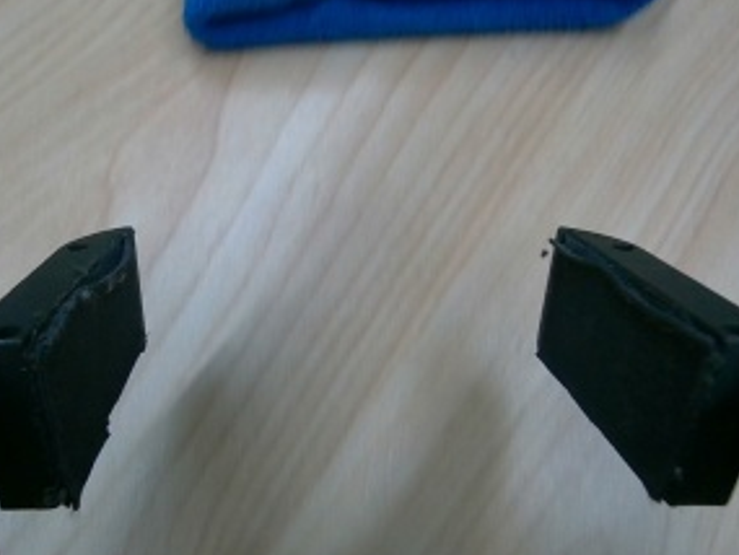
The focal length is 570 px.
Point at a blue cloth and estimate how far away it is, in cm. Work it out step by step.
Pixel: (255, 6)
Edges: (185, 7), (639, 7)
Size in pixels = 639 - 185 = 454 px
Actual size ≈ 11.9 cm
Distance from the camera = focal length · actual size / size in pixels = 570 · 11.9 / 454 = 14.9 cm
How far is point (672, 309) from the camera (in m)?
0.073
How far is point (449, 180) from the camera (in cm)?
13.6
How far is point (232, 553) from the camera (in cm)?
10.2
